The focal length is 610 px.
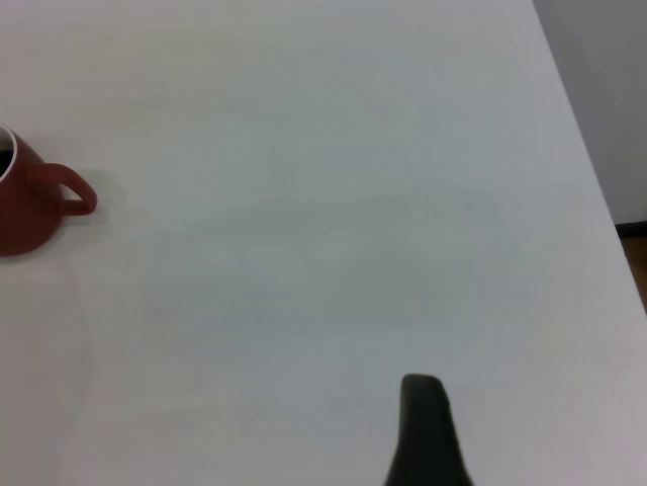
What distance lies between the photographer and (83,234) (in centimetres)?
54.8

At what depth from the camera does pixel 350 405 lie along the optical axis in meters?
0.474

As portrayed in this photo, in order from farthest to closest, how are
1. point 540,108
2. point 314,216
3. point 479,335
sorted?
point 540,108 → point 314,216 → point 479,335

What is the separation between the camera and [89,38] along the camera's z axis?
66.4 centimetres

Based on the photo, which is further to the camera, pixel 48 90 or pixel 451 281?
pixel 48 90

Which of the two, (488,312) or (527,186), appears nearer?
(488,312)

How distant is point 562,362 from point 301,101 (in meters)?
0.345

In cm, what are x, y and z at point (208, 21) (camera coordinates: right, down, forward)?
(-12.0, -24.8, 67.8)

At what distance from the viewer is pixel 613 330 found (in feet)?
1.665

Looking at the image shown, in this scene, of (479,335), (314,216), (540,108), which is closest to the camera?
(479,335)

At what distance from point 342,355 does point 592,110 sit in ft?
2.274

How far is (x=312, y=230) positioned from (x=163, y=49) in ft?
0.900

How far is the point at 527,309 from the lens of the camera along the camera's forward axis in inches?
20.29

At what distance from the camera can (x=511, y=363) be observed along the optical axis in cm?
49.2

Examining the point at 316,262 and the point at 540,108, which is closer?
the point at 316,262

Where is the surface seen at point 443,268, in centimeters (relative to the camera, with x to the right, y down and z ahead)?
(10.9, 1.8, 53.3)

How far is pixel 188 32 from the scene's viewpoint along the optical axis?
2.199 feet

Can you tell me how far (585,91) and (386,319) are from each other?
618 millimetres

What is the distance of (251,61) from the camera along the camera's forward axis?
2.136ft

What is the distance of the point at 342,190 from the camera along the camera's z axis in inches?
22.51

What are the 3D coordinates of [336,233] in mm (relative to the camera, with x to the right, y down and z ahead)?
(16, -13, 549)

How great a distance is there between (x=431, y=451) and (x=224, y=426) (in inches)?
15.45

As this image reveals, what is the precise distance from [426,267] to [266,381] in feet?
0.551
